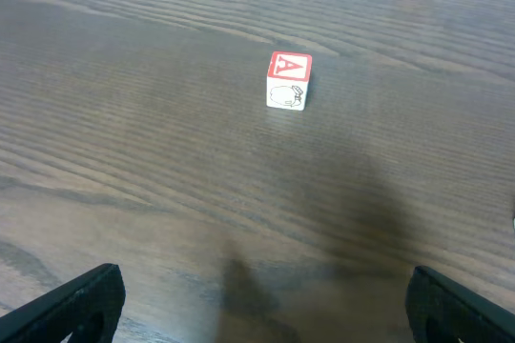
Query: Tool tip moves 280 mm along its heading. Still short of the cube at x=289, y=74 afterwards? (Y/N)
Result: N
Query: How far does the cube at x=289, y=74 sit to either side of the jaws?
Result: right: 20 mm
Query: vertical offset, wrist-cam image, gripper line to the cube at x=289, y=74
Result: up: 37 mm
